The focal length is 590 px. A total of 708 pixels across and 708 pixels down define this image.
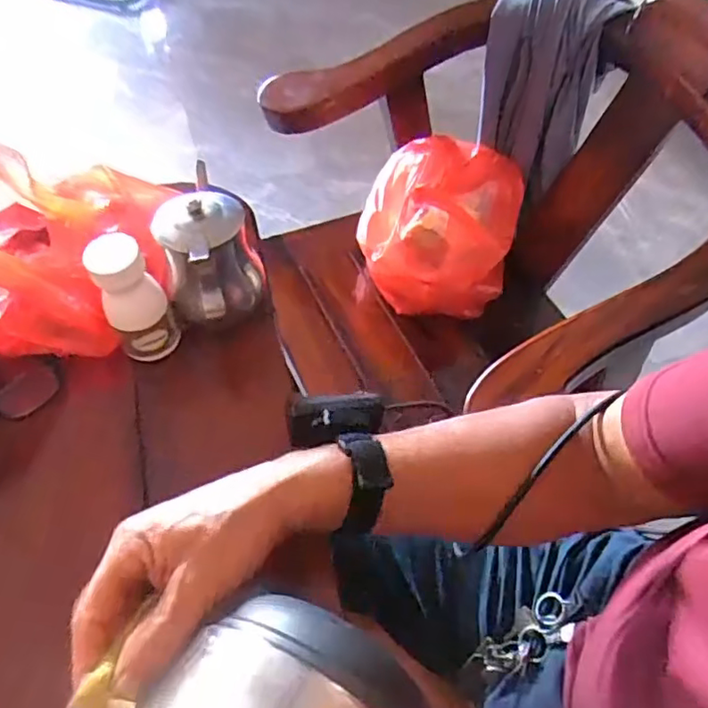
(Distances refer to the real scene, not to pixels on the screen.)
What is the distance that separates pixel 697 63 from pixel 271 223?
1021 mm

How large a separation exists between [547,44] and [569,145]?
0.420 feet

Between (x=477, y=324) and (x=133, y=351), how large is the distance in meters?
0.534

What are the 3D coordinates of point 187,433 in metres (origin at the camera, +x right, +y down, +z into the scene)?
(-0.157, 0.075, 0.556)

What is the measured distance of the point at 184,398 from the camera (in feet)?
1.800

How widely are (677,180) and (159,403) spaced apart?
1181 mm

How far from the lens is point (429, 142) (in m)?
0.787

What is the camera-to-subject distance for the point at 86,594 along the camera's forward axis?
31.4 centimetres

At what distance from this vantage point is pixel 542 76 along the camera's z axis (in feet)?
2.385

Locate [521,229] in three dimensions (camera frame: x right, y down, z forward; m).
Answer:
(0.236, -0.176, 0.832)

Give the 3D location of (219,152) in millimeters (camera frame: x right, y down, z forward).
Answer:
(-361, -540, 1583)

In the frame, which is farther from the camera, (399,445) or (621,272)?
(621,272)

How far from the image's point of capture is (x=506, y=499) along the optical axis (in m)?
0.383

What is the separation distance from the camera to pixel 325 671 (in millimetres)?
266

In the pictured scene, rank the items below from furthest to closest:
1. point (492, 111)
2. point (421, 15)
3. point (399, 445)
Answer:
point (421, 15) > point (492, 111) > point (399, 445)

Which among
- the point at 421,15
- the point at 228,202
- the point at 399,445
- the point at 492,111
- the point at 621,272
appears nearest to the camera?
the point at 399,445

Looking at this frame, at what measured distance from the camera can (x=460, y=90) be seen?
53.79 inches

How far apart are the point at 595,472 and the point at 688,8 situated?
502mm

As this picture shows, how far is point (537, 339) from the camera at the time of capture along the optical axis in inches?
22.18

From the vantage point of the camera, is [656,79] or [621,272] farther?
[621,272]

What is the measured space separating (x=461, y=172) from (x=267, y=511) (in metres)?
0.582

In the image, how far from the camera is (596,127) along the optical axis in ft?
2.379

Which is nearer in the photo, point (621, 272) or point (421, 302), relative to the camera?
point (421, 302)
